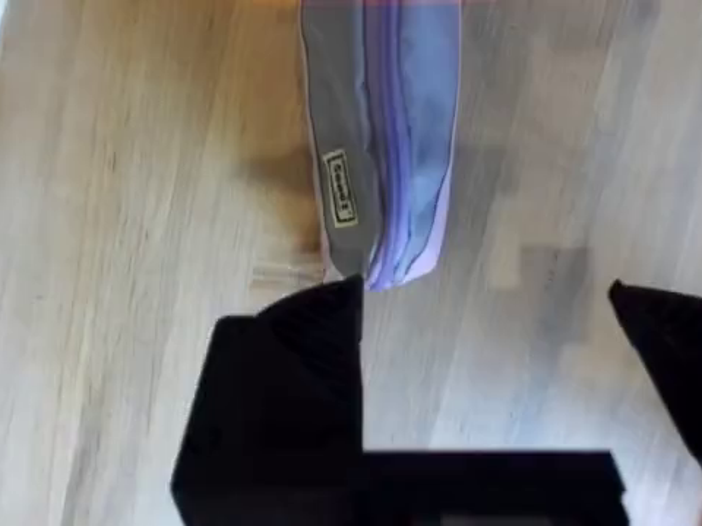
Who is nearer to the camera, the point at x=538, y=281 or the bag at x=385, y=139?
bag at x=385, y=139
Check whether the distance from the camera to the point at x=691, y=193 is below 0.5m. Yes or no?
Yes.
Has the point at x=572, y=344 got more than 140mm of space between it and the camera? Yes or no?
Yes.
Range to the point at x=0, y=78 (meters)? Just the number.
0.350
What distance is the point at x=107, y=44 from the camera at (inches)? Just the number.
13.5
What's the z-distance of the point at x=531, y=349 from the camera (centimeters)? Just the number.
33.9
